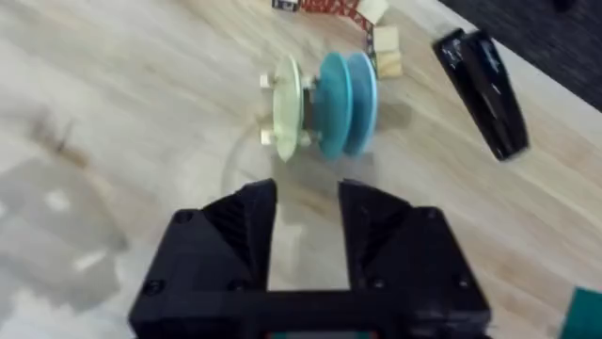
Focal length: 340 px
### Is the black stapler at column 467, row 53's width under 3 cm? Reply YES or NO.
NO.

### I'd like the real length of the black stapler at column 467, row 53, please. Tell me briefly.
17 cm, roughly.

### For this image, determine the depth of the black stapler at column 467, row 53. Tell me briefly.
Approximately 40 cm.

